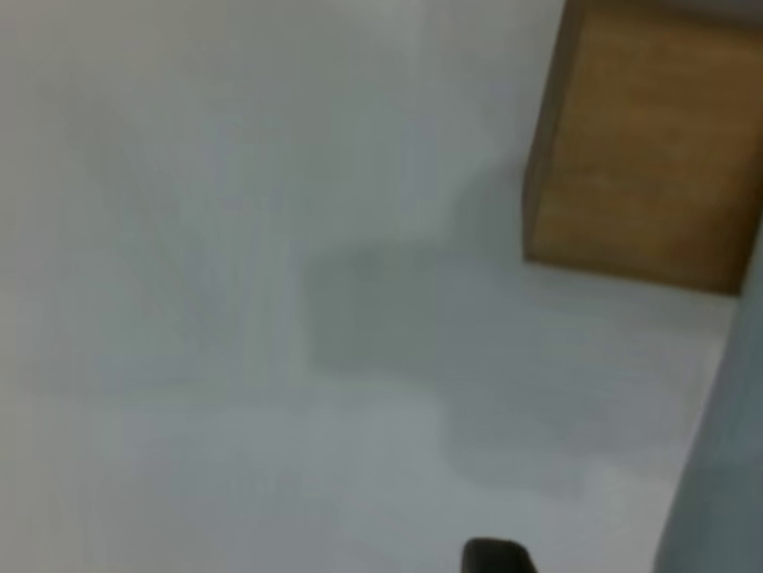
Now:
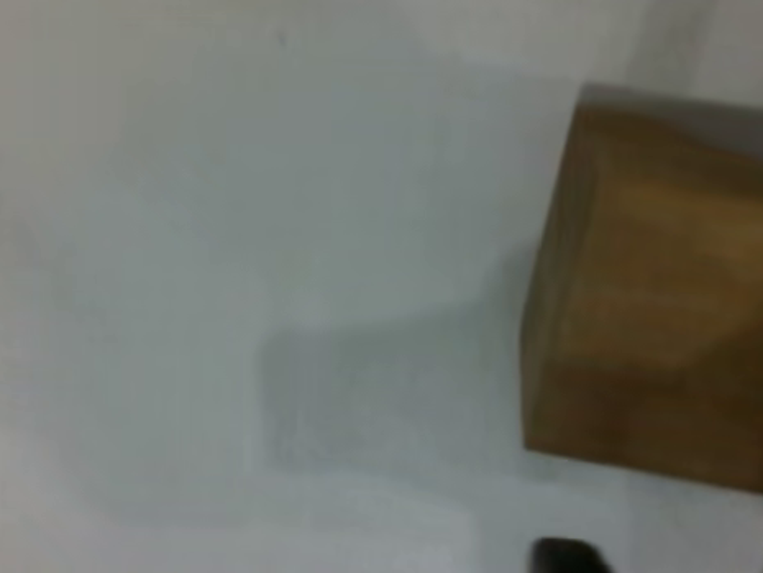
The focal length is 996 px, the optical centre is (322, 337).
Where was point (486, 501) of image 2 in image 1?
[491, 361]
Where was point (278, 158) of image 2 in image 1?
[306, 42]
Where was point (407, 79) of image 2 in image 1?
out of view
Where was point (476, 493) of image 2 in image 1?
[482, 353]
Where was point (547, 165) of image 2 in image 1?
[544, 41]
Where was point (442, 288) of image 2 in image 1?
[451, 160]
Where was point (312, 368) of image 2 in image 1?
[335, 239]
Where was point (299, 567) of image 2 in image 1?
[322, 429]
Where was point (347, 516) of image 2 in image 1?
[365, 379]
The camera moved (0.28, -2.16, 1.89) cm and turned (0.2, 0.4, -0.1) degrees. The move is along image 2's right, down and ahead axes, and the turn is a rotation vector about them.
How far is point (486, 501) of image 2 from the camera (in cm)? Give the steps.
Same point in image 1: (491, 361)
Lens distortion: small
Without the rotation = (491, 361) rotated by (-0.2, -0.4, 0.1) degrees = (484, 365)
Shift in y = 365 − 501 = -136 px
Pixels from centre = 365 − 337 = 28 px
Depth = (focal length × move down − pixels from centre × move ahead) ÷ shift = (996 × (-2.16) − 28 × 1.89) ÷ (-136) = (-2151.36 − 52.92) ÷ (-136) = -2204.28 ÷ (-136) = 16.2 cm
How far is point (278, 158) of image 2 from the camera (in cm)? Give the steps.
Same point in image 1: (306, 42)
Lens distortion: small
Without the rotation = (306, 42) rotated by (-0.2, -0.4, 0.1) degrees = (300, 46)
Shift in y = 46 − 158 = -112 px
Pixels from centre = 46 − 337 = -291 px
Depth = (focal length × move down − pixels from centre × move ahead) ÷ shift = (996 × (-2.16) − (-291) × 1.89) ÷ (-112) = (-2151.36 − (-549.99)) ÷ (-112) = -1601.37 ÷ (-112) = 14.3 cm
